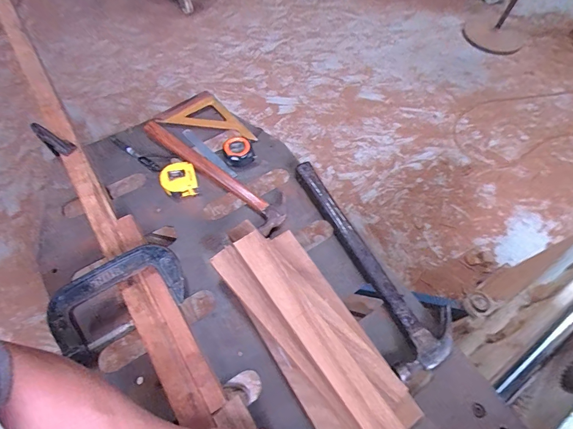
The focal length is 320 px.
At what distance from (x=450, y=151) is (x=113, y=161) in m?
1.65

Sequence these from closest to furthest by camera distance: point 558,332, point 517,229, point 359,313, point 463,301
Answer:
point 359,313
point 558,332
point 463,301
point 517,229

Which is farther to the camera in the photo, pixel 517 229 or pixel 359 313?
pixel 517 229

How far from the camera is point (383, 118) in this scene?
1.81 m

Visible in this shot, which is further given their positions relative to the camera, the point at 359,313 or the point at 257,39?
the point at 257,39

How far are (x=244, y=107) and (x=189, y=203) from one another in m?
1.39

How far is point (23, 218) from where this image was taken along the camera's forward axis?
58.17 inches

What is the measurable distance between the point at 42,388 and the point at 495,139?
209.6 cm

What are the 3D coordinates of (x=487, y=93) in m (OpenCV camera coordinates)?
(1.215, -0.735, 1.947)

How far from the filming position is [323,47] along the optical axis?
2.11 m

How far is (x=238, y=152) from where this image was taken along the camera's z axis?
654mm

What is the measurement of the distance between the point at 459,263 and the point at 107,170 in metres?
1.41

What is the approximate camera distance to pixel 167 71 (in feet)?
6.55

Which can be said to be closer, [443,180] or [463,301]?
[463,301]

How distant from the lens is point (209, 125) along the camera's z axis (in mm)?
725

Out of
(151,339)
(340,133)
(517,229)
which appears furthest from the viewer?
(340,133)

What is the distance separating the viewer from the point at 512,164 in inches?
67.12

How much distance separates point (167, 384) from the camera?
1.450 feet

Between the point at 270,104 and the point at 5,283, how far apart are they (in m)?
1.55

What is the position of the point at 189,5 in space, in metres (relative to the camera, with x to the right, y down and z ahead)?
(-0.672, -1.446, 2.224)

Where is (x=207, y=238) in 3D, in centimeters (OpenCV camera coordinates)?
(-14.7, 4.5, 60.1)

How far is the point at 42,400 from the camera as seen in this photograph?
0.31 meters

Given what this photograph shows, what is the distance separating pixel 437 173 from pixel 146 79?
5.862 ft
